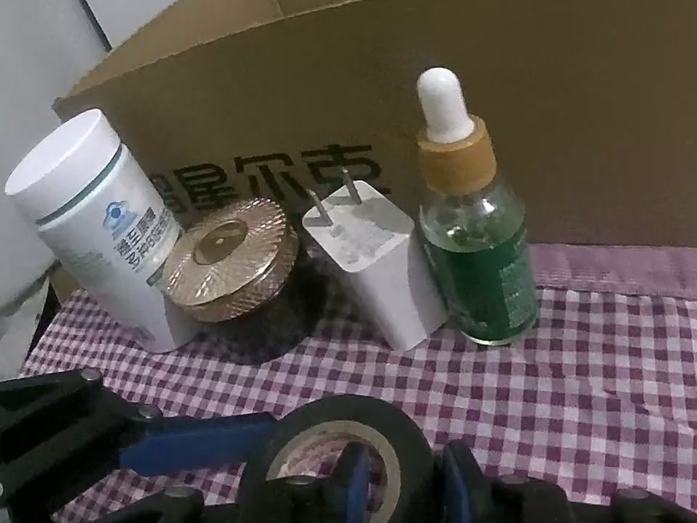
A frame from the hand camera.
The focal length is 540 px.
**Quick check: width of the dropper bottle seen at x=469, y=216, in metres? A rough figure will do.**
0.03 m

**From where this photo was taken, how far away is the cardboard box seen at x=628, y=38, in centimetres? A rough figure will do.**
14 cm

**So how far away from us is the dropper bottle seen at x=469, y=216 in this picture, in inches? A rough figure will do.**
6 in

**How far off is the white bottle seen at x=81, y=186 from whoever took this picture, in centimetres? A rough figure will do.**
18 cm

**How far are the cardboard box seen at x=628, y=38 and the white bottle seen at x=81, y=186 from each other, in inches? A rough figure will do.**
8 in

